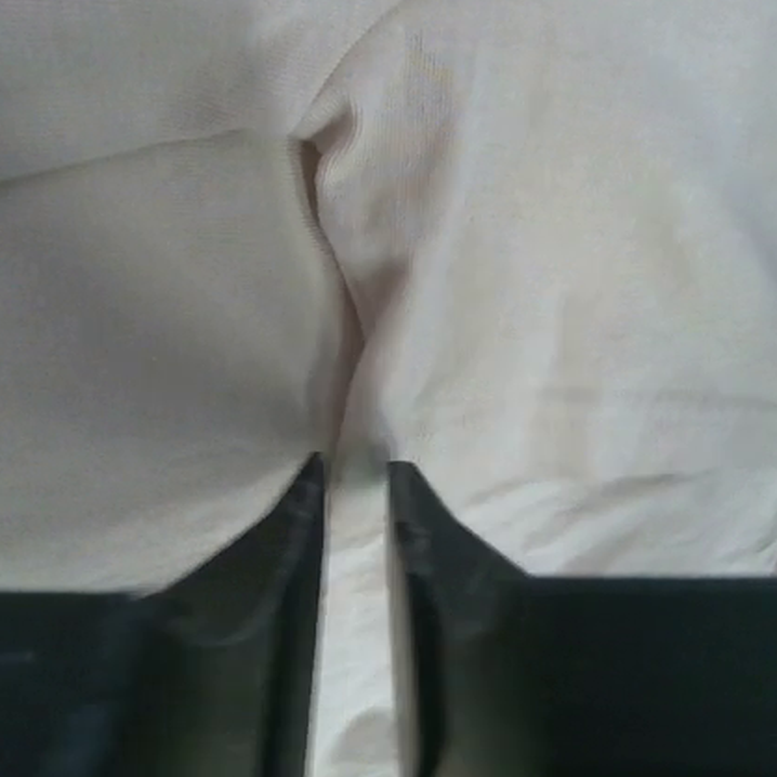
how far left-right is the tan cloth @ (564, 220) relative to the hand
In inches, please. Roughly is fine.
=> Right: 2 inches
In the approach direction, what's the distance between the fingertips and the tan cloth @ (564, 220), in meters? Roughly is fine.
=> ~0.05 meters
